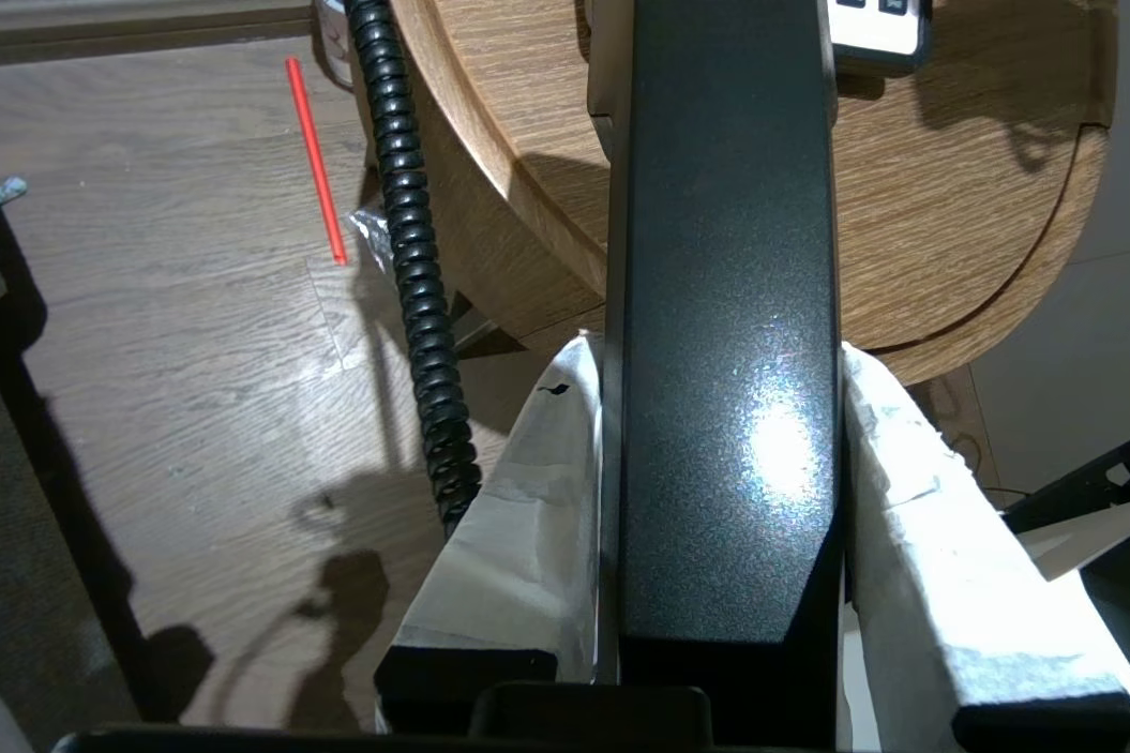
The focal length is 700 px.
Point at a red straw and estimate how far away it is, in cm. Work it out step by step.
Pixel: (316, 161)
Opposite edges: (290, 57), (341, 265)
Size in pixels = sqrt((341 - 290)^2 + (265 - 57)^2) = 214 px
Actual size: about 24.2 cm
Depth = focal length * actual size / size in pixels = 700 * 24.2 / 214 = 79.2 cm
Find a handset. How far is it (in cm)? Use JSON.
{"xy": [724, 322], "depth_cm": 10.1}
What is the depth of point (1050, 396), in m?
1.061
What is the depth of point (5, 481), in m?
0.537
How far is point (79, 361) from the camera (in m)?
0.690
